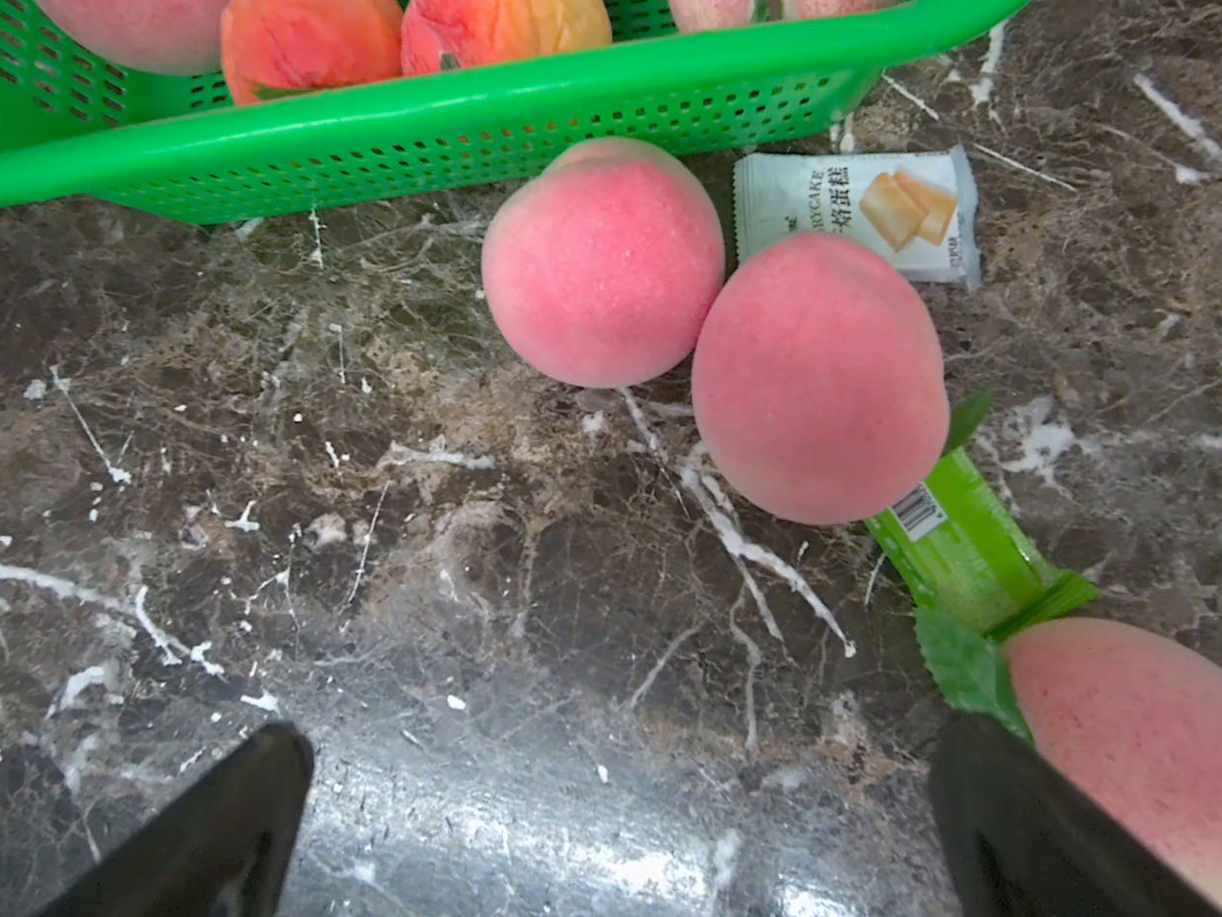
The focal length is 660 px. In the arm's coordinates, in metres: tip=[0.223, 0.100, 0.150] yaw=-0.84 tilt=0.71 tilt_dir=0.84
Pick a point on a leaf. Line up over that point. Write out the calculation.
Leaf: pixel (971, 667)
Spot straight below the gripper: (668, 632)
Error right in the picture ≈ 0.089 m
Error up in the picture ≈ -0.004 m
Picture right, in the arm's axes = (cos(yaw), sin(yaw)) = (cos(-0.84), sin(-0.84)) = (0.667, -0.745)
Picture up, in the arm's axes = (-sin(yaw), cos(yaw)) = (0.745, 0.667)
Move = error right × picture right + error up × picture up = 0.089 × (0.667, -0.745) + (-0.004) × (0.745, 0.667) = (0.056, -0.069) m
Goal = tip + move = (0.223, 0.100) + (0.056, -0.069) = (0.279, 0.031) m
Distance to move = √(0.056² + (-0.069)²) = 0.089 m
Lined up already (within 0.02 m)? 0.089 ≥ 0.02, so no
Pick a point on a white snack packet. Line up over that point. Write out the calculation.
White snack packet: pixel (860, 211)
Spot straight below the gripper: (668, 632)
Error right in the picture ≈ 0.072 m
Error up in the picture ≈ 0.139 m
Picture right, in the arm's axes = (cos(yaw), sin(yaw)) = (cos(-0.84), sin(-0.84)) = (0.667, -0.745)
Picture up, in the arm's axes = (-sin(yaw), cos(yaw)) = (0.745, 0.667)
Move = error right × picture right + error up × picture up = 0.072 × (0.667, -0.745) + 0.139 × (0.745, 0.667) = (0.152, 0.039) m
Goal = tip + move = (0.223, 0.100) + (0.152, 0.039) = (0.375, 0.139) m
Distance to move = √(0.152² + 0.039²) = 0.157 m
Lined up already (within 0.02 m)? 0.157 ≥ 0.02, so no
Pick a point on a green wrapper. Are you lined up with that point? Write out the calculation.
Green wrapper: pixel (965, 552)
Spot straight below the gripper: (668, 632)
Error right in the picture ≈ 0.098 m
Error up in the picture ≈ 0.027 m
Picture right, in the arm's axes = (cos(yaw), sin(yaw)) = (cos(-0.84), sin(-0.84)) = (0.667, -0.745)
Picture up, in the arm's axes = (-sin(yaw), cos(yaw)) = (0.745, 0.667)
Move = error right × picture right + error up × picture up = 0.098 × (0.667, -0.745) + 0.027 × (0.745, 0.667) = (0.085, -0.055) m
Goal = tip + move = (0.223, 0.100) + (0.085, -0.055) = (0.308, 0.045) m
Distance to move = √(0.085² + (-0.055)²) = 0.101 m
Lined up (within 0.02 m)? 0.101 ≥ 0.02, so no
